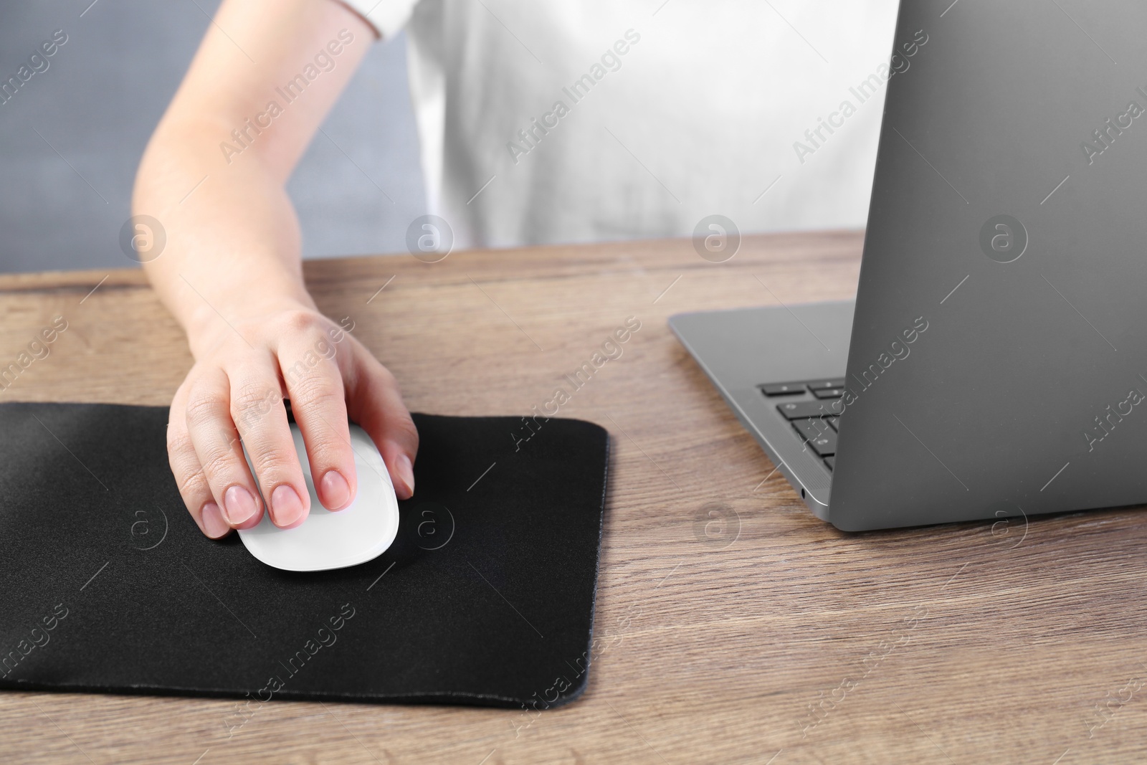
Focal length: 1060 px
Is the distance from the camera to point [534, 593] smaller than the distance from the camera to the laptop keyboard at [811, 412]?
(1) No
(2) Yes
2
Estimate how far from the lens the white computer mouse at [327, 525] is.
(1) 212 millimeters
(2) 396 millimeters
2
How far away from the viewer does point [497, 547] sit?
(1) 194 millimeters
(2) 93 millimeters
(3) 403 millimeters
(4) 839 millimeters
3
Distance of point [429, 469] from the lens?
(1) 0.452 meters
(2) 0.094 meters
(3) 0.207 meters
1
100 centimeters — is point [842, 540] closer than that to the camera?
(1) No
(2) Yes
2
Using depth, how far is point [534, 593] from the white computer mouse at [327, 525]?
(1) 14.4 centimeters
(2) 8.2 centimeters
2
